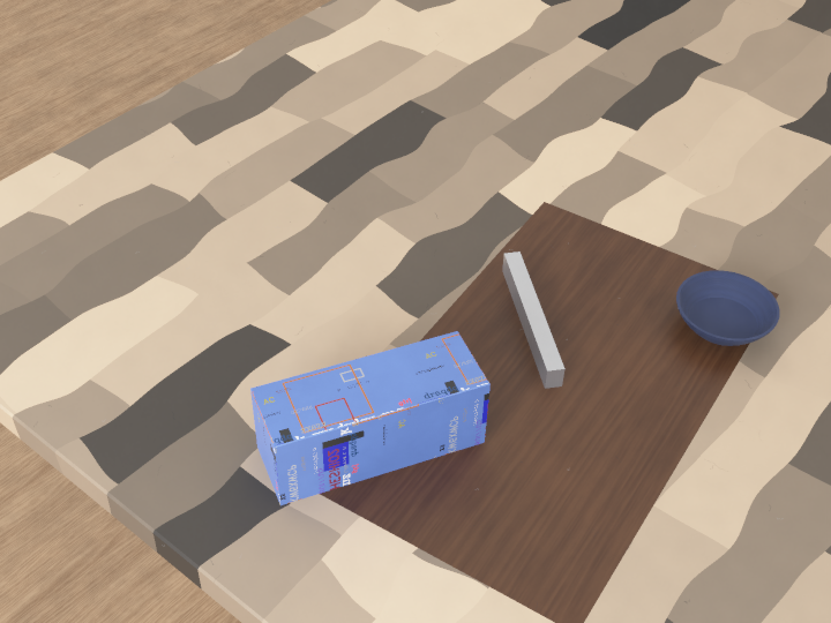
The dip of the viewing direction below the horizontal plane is 44 deg.
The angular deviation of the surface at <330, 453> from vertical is 0 deg.
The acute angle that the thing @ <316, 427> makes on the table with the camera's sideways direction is 22 deg.
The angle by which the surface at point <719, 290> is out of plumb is 40 deg.
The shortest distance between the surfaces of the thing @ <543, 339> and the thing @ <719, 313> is 11.6 centimeters.
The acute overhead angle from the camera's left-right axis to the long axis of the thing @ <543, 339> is 79 deg.
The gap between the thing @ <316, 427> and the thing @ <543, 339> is 7.1 centimeters.
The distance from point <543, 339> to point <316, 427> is 23.2 centimeters.
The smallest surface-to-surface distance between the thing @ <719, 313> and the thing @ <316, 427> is 20.8 centimeters.
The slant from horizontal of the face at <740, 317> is 0 deg.
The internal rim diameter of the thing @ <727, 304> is 8.3 centimeters.
